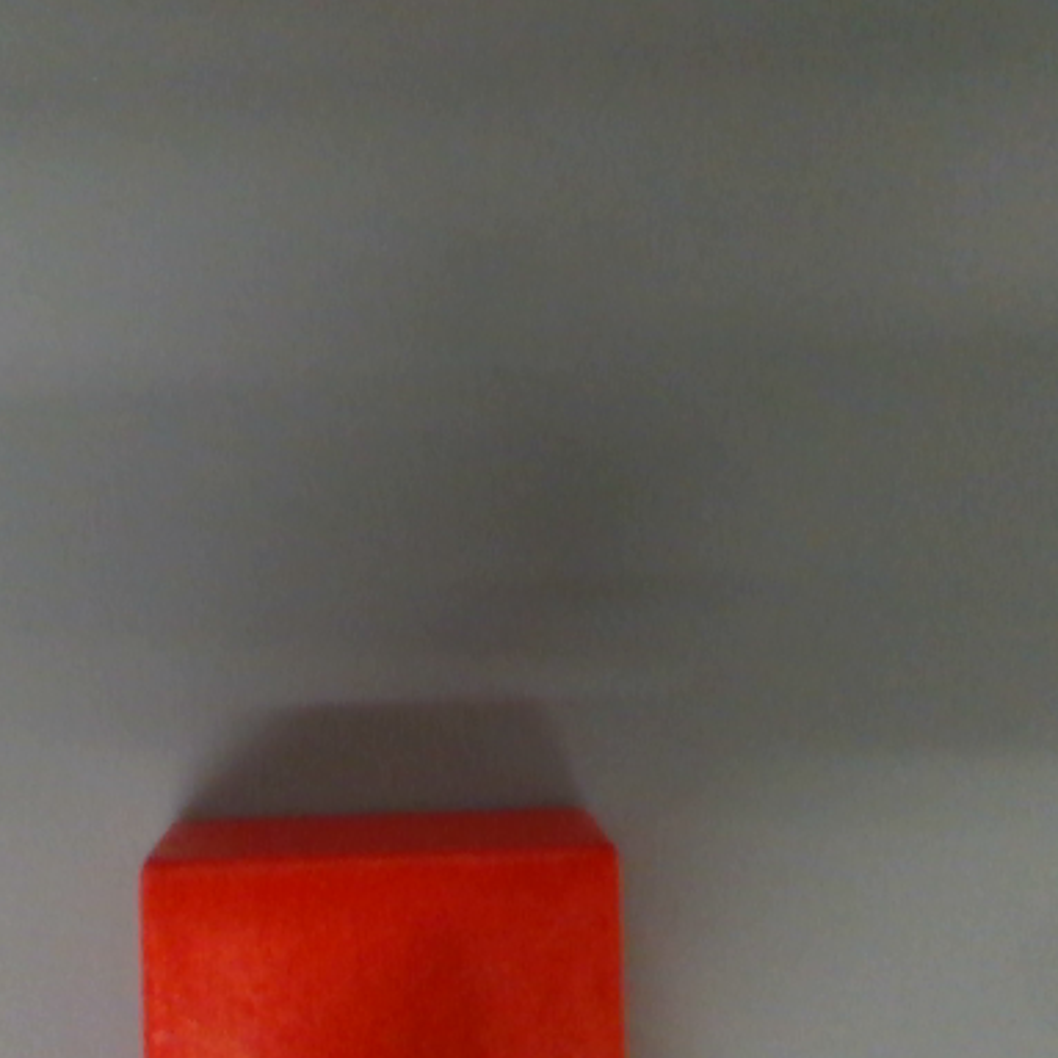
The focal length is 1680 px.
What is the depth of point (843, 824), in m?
0.174
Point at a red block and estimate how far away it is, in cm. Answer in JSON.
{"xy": [401, 957], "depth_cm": 15.5}
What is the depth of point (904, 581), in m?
0.173
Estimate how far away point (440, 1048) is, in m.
0.155
